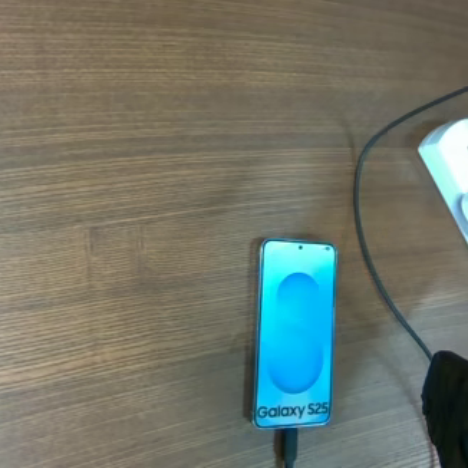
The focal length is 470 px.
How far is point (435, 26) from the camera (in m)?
0.462
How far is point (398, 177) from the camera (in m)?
0.429
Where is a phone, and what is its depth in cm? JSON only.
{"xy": [295, 336], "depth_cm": 36.6}
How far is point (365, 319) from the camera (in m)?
0.403
